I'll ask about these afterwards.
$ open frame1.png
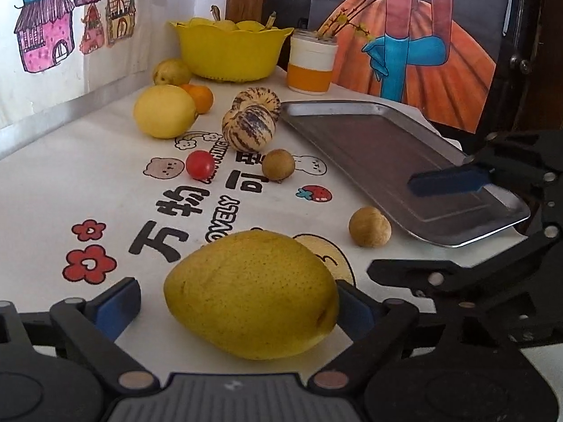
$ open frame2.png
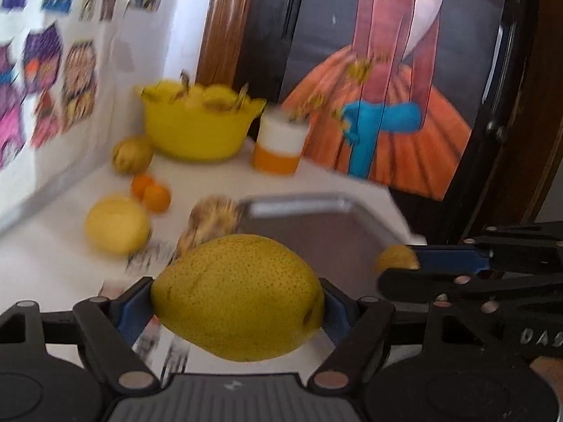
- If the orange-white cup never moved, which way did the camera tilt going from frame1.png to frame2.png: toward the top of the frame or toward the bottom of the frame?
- toward the top of the frame
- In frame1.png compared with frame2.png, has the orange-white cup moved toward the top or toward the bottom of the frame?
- toward the top
